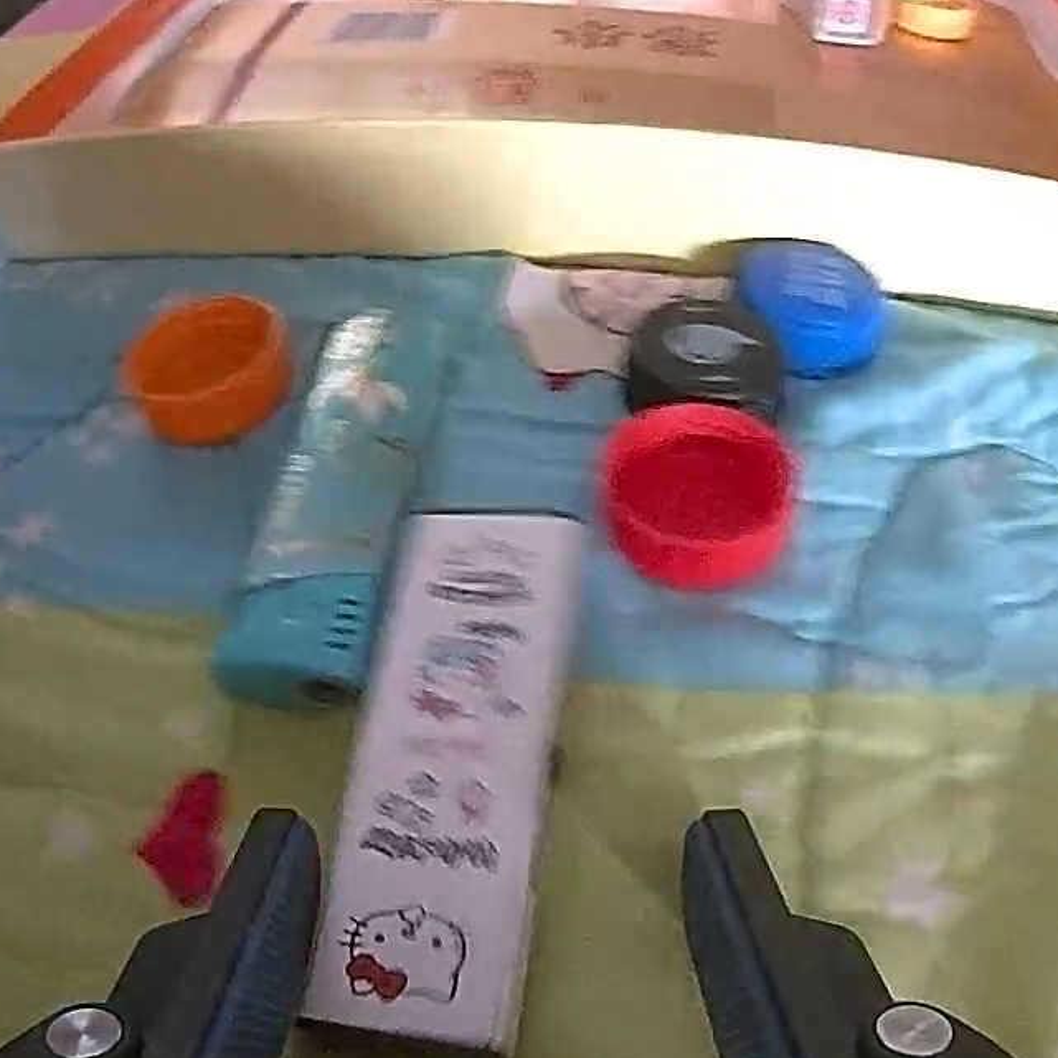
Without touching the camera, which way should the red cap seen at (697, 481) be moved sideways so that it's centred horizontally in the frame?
left
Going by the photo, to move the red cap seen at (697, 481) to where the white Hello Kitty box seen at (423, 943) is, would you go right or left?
left
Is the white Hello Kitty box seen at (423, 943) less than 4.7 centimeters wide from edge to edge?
Yes.
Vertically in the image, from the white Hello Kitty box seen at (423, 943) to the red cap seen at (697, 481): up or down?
up
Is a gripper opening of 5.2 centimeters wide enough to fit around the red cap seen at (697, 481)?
Yes.
